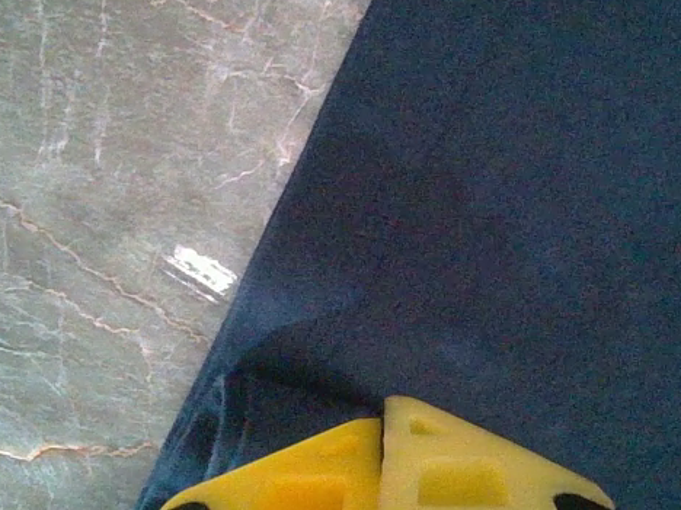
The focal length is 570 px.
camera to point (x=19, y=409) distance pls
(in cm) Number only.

15.2

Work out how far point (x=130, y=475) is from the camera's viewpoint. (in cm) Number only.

15.5

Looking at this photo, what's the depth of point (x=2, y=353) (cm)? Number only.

14.7

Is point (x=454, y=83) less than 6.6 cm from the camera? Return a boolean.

False

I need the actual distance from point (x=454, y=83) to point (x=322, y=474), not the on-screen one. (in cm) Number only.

7.7

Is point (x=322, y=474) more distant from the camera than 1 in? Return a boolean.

True

